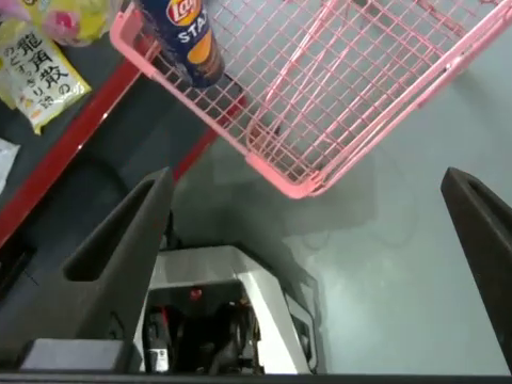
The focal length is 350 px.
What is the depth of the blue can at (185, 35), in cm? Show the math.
Actual size ≈ 6.2 cm
Endpoints: (163, 48), (209, 22)
Size in the image = √((209 - 163)² + (48 - 22)²) = 53 px
Distance = focal length × actual size / size in the image = 350 × 6.2 / 53 = 40.9 cm
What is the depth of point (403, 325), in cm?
103.6
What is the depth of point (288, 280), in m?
1.081
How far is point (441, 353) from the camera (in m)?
1.024
